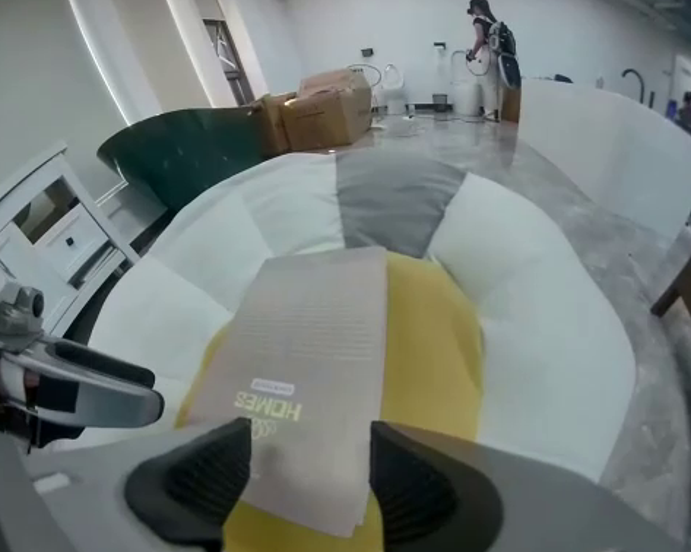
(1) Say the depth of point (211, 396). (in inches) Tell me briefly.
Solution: 6.2 in, roughly.
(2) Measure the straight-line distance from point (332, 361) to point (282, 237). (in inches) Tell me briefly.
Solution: Roughly 12.0 in in a straight line.
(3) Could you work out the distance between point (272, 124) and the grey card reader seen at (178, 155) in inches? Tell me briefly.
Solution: I can't tell, because I don't see any grey card reader.
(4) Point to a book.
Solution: (310, 349)
